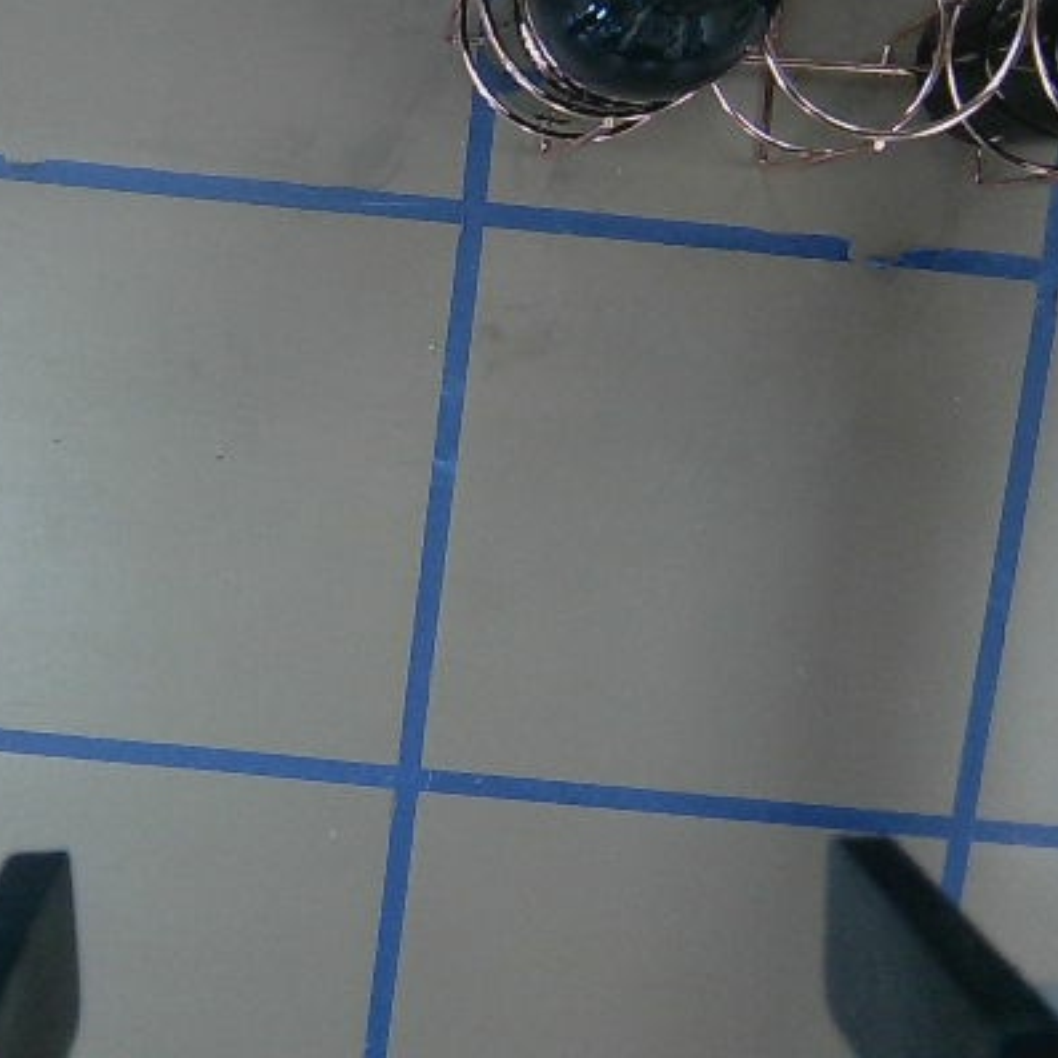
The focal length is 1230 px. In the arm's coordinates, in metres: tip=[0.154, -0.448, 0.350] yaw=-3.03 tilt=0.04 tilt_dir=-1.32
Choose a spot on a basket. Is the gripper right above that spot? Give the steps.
Basket: at (851, 35)
Spot straight below the gripper: (387, 514)
Offset right in the picture ≈ 0.187 m
Offset up in the picture ≈ 0.191 m
Picture right, in the arm's axes = (cos(yaw), sin(yaw)) = (cos(-3.03), sin(-3.03)) = (-0.994, -0.111)
Picture up, in the arm's axes = (-sin(yaw), cos(yaw)) = (0.111, -0.994)
Move = offset right × picture right + offset up × picture up = 0.187 × (-0.994, -0.111) + 0.191 × (0.111, -0.994) = (-0.165, -0.211) m
Target = tip + move = (0.154, -0.448) + (-0.165, -0.211) = (-0.011, -0.659) m
Distance to move = √((-0.165)² + (-0.211)²) = 0.268 m
Lined up (within 0.02 m)? 0.268 ≥ 0.02, so no
